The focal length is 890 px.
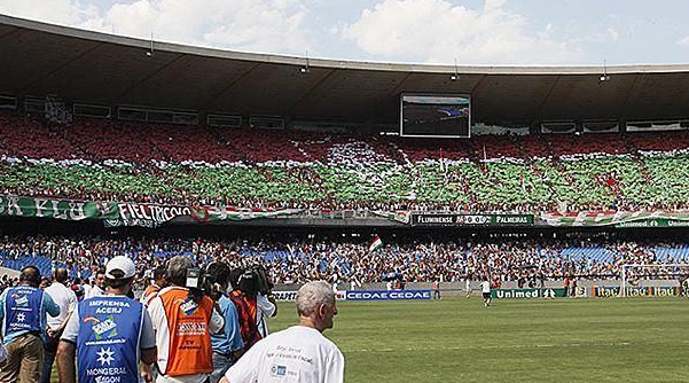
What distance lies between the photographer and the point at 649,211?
182ft

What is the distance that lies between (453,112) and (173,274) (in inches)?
2122

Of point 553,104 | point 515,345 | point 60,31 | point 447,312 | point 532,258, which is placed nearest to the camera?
point 515,345

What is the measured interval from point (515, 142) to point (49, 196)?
34.9 metres

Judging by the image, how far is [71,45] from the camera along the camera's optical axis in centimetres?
4732

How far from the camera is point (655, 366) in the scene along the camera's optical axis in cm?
1604

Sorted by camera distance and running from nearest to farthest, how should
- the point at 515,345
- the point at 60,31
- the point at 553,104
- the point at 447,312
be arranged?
the point at 515,345
the point at 447,312
the point at 60,31
the point at 553,104

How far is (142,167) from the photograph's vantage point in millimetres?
55085

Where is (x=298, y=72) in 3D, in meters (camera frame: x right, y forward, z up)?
(-2.82, 54.91, 7.31)

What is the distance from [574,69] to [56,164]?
32.3 metres

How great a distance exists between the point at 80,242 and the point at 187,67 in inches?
489

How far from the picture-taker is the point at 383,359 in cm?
1799

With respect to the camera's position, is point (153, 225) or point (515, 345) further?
point (153, 225)

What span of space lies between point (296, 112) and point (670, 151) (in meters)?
27.0

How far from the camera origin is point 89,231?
49251 mm

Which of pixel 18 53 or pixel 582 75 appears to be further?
pixel 582 75

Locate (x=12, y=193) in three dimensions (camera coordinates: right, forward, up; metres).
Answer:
(-16.69, 45.08, -0.08)

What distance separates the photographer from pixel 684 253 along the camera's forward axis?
5557 centimetres

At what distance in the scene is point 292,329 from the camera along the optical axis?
517 cm

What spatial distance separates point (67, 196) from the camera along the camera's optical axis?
46.8 m

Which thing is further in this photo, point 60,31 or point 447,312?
point 60,31

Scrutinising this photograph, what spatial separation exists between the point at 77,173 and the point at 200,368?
46.0 meters

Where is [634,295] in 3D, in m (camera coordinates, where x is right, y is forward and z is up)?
(15.76, 48.25, -5.64)
